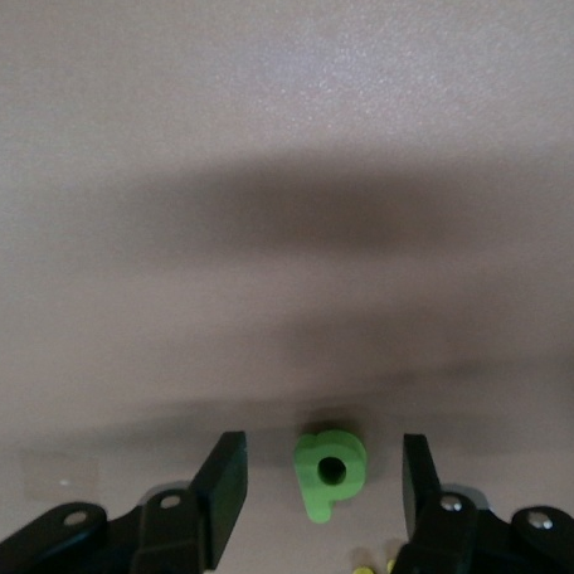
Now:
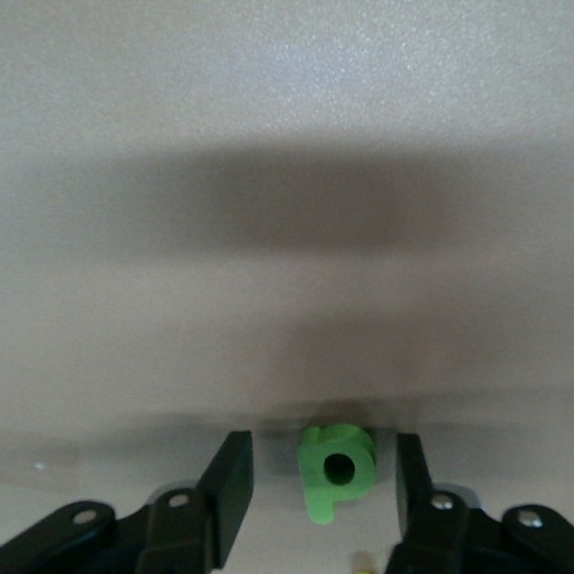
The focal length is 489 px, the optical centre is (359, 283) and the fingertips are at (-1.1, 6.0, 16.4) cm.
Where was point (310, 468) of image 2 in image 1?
[305, 471]
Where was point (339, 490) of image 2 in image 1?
[333, 490]
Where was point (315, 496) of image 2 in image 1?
[311, 496]
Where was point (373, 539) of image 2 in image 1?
[370, 535]
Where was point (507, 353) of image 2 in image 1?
[488, 347]
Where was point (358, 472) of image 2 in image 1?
[349, 473]
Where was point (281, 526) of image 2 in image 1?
[282, 524]
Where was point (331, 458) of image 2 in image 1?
[324, 461]
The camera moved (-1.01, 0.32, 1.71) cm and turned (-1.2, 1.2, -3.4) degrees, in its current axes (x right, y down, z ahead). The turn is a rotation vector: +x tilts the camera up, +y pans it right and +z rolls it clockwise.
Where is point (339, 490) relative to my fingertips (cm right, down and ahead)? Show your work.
Same point in image 1: (333, 490)
Lens distortion: small
With the camera's turn undone = (333, 490) rotated by (1.2, -1.2, 3.4) degrees = (311, 476)
Disparity in x = 311 − 339 = -28 px
Pixels from centre = 311 − 359 = -48 px
Depth = (focal length × move right − pixels from centre × move ahead) / disparity = (489 × (-1.01) − (-48) × 1.71) / (-28) = (-493.89 − (-82.08)) / (-28) = -411.81 / (-28) = 14.7 cm
Right of the camera = (x − centre x) × depth / focal length = (339 − 359) × 14.7 / 489 = -0.6 cm
Down from the camera = (y − centre y) × depth / focal length = (490 − 283) × 14.7 / 489 = 6.2 cm
From the fingertips = (right, down, depth) − fingertips = (-0.6, 6.2, 14.7) − (-1.1, 6.0, 16.4) = (0.5, 0.2, -1.7) cm
If I closed now, would that point be between the fingertips? yes
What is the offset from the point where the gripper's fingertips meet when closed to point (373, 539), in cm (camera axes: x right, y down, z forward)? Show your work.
Same point in image 1: (370, 535)
Lens distortion: small
With the camera's turn undone = (370, 535) rotated by (1.2, -1.2, 3.4) degrees = (345, 522)
Disparity in x = 345 − 373 = -28 px
Pixels from centre = 345 − 359 = -14 px
Depth = (focal length × move right − pixels from centre × move ahead) / disparity = (489 × (-1.01) − (-14) × 1.71) / (-28) = (-493.89 − (-23.94)) / (-28) = -469.95 / (-28) = 16.8 cm
Right of the camera = (x − centre x) × depth / focal length = (373 − 359) × 16.8 / 489 = 0.5 cm
Down from the camera = (y − centre y) × depth / focal length = (539 − 283) × 16.8 / 489 = 8.8 cm
From the fingertips = (right, down, depth) − fingertips = (0.5, 8.8, 16.8) − (-1.1, 6.0, 16.4) = (1.6, 2.8, 0.4) cm
If I closed now, would that point be between the fingertips? no
